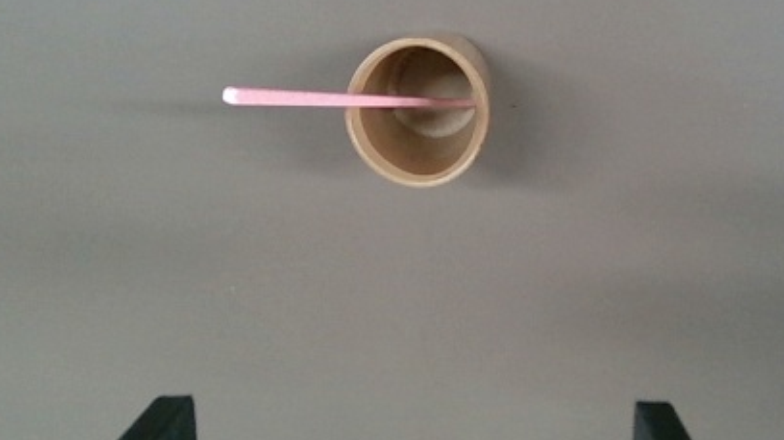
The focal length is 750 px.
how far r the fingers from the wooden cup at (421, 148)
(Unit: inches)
Distance from the claw tips to the wooden cup at (421, 148) is estimated at 13 inches.
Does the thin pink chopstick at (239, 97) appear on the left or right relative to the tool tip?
The thin pink chopstick at (239, 97) lies to the gripper's left.
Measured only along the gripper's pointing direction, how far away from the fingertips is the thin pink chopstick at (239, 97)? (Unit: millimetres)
Along where the gripper points, the separation between its tips and the thin pink chopstick at (239, 97) is 233 millimetres.
